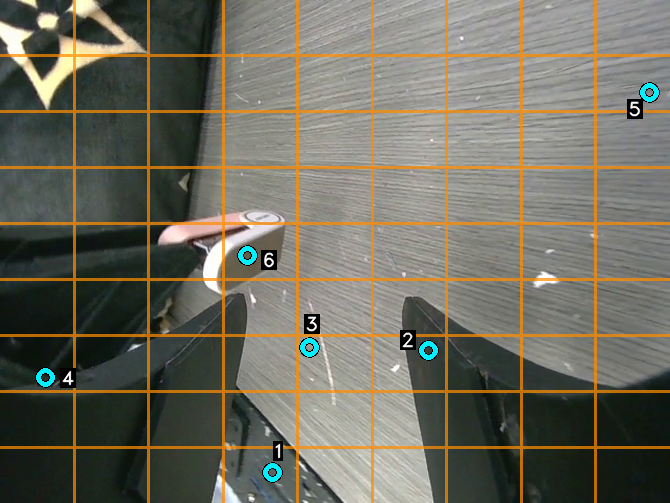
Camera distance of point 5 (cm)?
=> 15.0 cm
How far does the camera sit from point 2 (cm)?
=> 11.5 cm
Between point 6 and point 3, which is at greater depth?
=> Point 3
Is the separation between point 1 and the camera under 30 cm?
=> No
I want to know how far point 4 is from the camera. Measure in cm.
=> 16.6 cm
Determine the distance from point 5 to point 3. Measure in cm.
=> 25.6 cm
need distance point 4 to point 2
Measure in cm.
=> 15.4 cm
